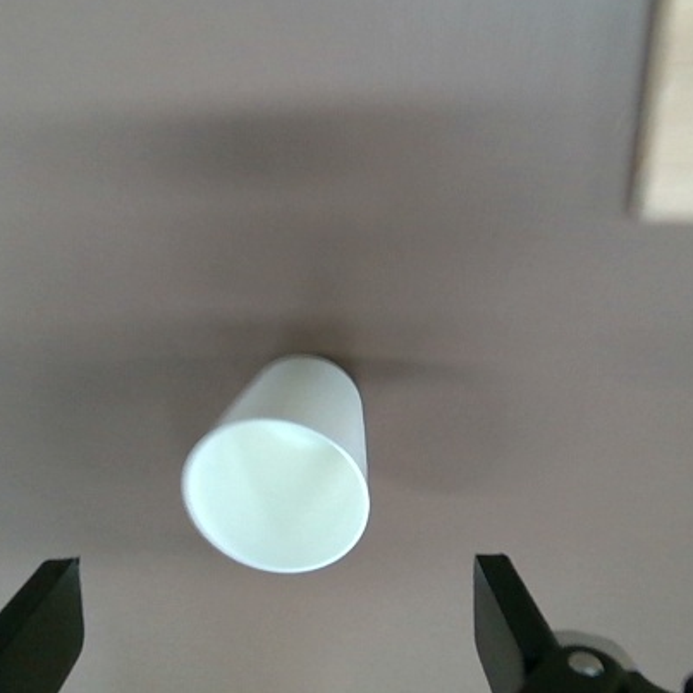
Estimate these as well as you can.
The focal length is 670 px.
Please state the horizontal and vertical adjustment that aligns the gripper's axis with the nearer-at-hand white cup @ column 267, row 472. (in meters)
left by 0.013 meters / down by 0.023 meters
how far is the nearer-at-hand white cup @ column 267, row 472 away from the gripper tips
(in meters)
0.139 meters
